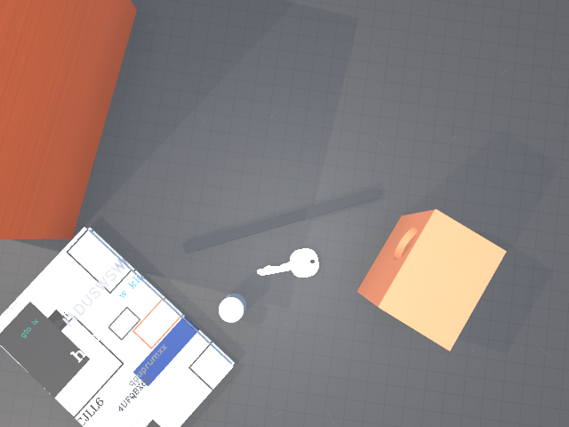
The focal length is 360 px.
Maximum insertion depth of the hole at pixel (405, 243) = 0.6 cm
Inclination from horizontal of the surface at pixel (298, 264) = 0°
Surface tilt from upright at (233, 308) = 90°
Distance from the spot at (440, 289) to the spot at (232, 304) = 15.6 cm
